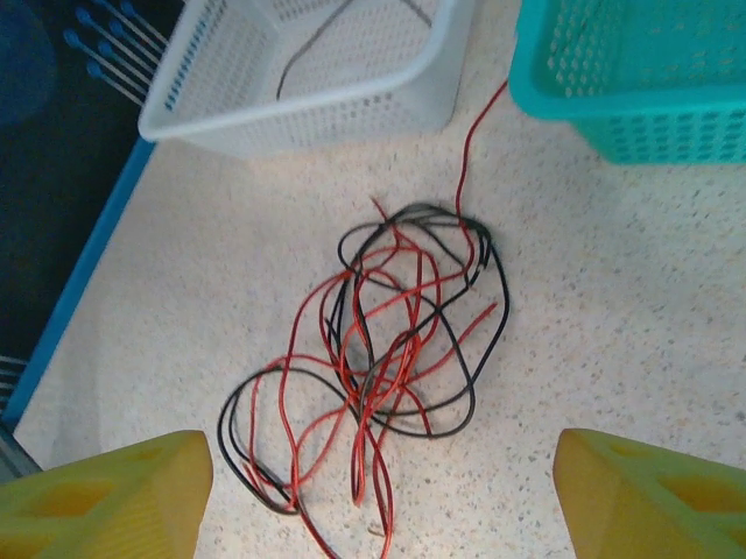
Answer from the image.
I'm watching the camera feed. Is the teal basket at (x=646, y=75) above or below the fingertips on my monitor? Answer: In the photo, the teal basket at (x=646, y=75) is above the fingertips.
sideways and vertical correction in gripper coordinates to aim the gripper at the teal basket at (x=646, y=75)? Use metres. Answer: Shift 0.190 m to the right and 0.064 m up.
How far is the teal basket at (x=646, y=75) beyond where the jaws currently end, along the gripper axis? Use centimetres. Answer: Estimated 28.5 cm.
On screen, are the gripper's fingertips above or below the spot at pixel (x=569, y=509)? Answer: The gripper's fingertips appear above the spot at pixel (x=569, y=509) in the photo.
